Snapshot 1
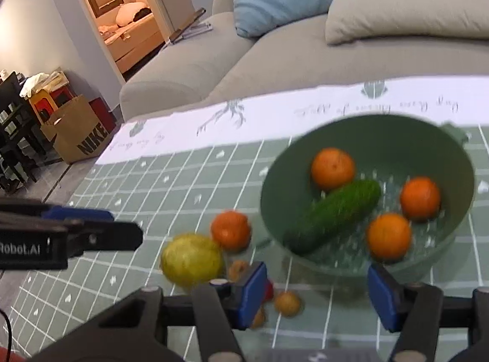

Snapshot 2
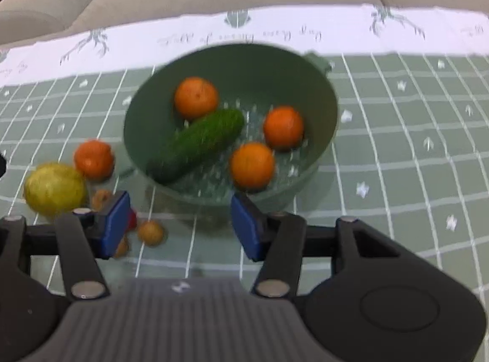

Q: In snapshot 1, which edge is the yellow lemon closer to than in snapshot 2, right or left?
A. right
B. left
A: A
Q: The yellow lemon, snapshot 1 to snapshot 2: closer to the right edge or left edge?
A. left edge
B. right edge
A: A
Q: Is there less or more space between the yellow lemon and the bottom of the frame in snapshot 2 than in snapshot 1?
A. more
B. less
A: A
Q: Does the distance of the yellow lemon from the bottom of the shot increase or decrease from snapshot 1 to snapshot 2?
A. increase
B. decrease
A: A
